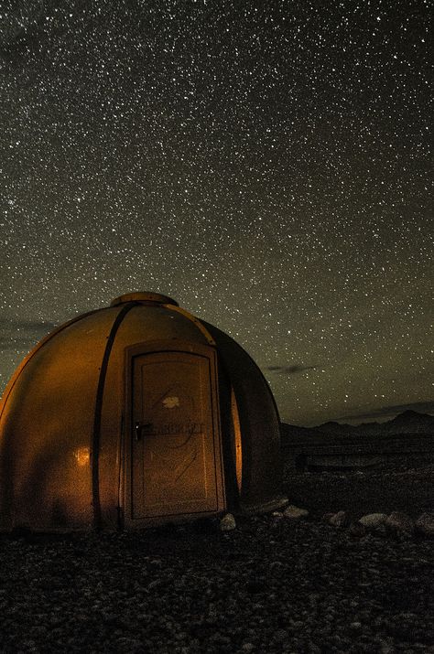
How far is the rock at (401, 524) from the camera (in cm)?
614.5
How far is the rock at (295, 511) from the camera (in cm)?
736.1
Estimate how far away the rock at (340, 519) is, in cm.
664.8
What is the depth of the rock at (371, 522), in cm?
639.3
